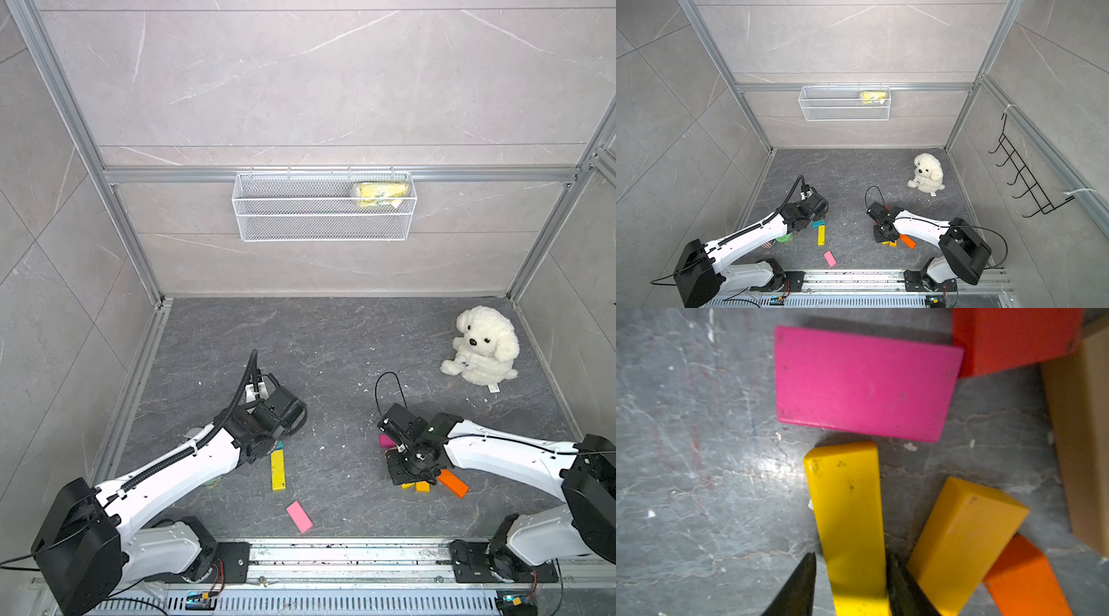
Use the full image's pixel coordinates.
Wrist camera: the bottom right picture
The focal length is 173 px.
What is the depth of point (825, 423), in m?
0.065
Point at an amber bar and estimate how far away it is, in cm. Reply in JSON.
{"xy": [960, 542], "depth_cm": 7.6}
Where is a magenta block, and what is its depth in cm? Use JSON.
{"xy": [864, 382], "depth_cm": 6.0}
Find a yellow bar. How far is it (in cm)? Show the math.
Position in the image: (848, 521)
Edges: (818, 533), (883, 528)
Apparent span = √((883 − 818)² + (533 − 528)²) = 65 px
True span ≈ 2.9 cm
Distance from the camera = focal length × true span ÷ apparent span = 173 × 2.9 ÷ 65 = 7.7 cm
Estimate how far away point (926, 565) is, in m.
0.083
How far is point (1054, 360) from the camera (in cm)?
6.1
